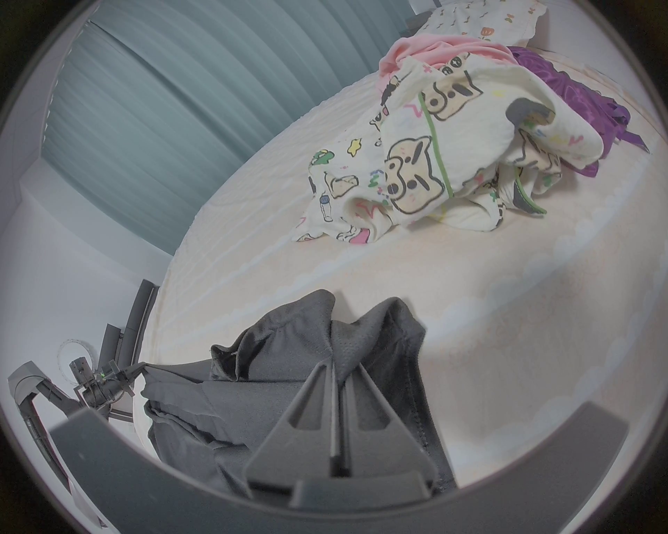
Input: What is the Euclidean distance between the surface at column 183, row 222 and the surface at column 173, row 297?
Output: Approx. 1.72 m
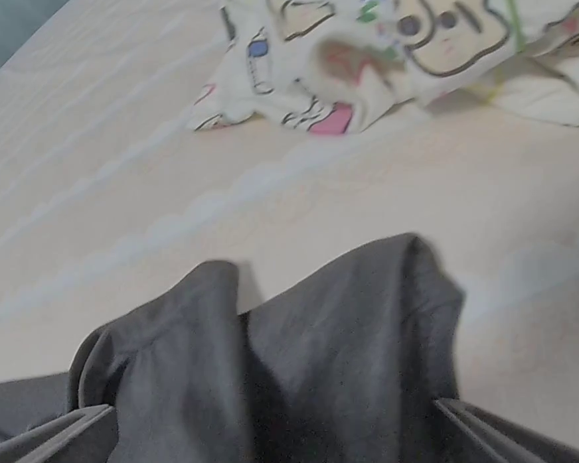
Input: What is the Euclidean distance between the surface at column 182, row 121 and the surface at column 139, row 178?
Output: Approx. 0.04 m
